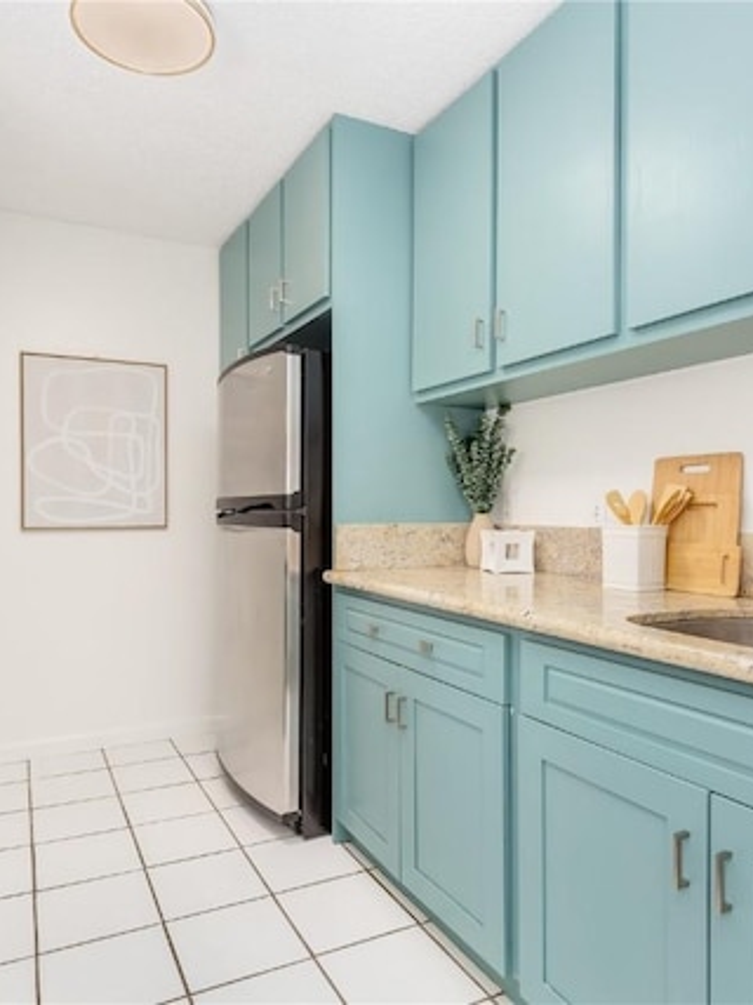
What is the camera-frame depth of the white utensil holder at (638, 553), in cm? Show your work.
Edges: (634, 525), (634, 593)
Real size across the line of sight ≈ 17.5 cm
Apparent size = 593 − 525 = 68 px
Focal length ≈ 690 px
Depth = focal length × real size / apparent size = 690 × 17.5 / 68 = 177.6 cm
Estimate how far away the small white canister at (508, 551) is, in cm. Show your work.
Edges: (481, 551), (534, 551)
Real size across the line of sight ≈ 16.9 cm
Apparent size = 534 − 481 = 53 px
Depth = focal length × real size / apparent size = 690 × 16.9 / 53 = 220.0 cm
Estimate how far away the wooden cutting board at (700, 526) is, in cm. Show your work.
Edges: (700, 454), (696, 594)
Real size across the line of sight ≈ 35.5 cm
Apparent size = √((700 − 696)² + (594 − 454)²) = 140 px
Depth = focal length × real size / apparent size = 690 × 35.5 / 140 = 175.0 cm
